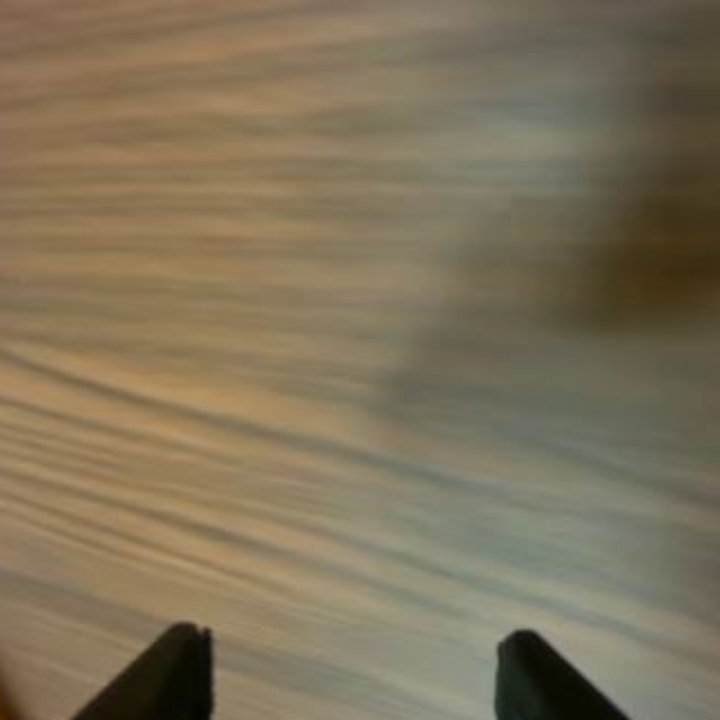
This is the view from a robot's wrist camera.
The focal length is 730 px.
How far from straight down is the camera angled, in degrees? 29 deg
